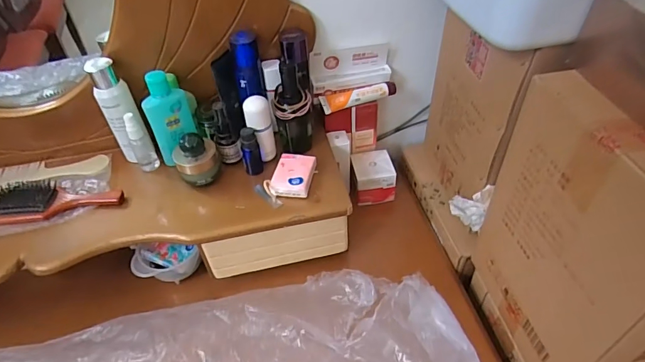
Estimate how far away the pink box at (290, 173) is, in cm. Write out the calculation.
Edge pixels: (272, 176), (313, 176)
Actual span ≈ 6.1 cm
Span in pixels = 313 - 272 = 41 px
Focal length ≈ 420 px
Depth = focal length * actual span / span in pixels = 420 * 6.1 / 41 = 62.5 cm
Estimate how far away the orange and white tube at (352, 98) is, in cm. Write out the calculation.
Edge pixels: (321, 106), (395, 84)
Actual span ≈ 13.0 cm
Span in pixels = sqrt((395 - 321)^2 + (106 - 84)^2) = 77 px
Depth = focal length * actual span / span in pixels = 420 * 13.0 / 77 = 70.9 cm
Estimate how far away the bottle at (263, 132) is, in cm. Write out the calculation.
Edge pixels: (252, 95), (270, 160)
Actual span ≈ 10.3 cm
Span in pixels = sqrt((270 - 252)^2 + (160 - 95)^2) = 67 px
Depth = focal length * actual span / span in pixels = 420 * 10.3 / 67 = 64.6 cm
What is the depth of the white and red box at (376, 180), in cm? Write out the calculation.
Edge pixels: (371, 150), (380, 203)
Actual span ≈ 9.9 cm
Span in pixels = sqrt((380 - 371)^2 + (203 - 150)^2) = 54 px
Depth = focal length * actual span / span in pixels = 420 * 9.9 / 54 = 77.0 cm
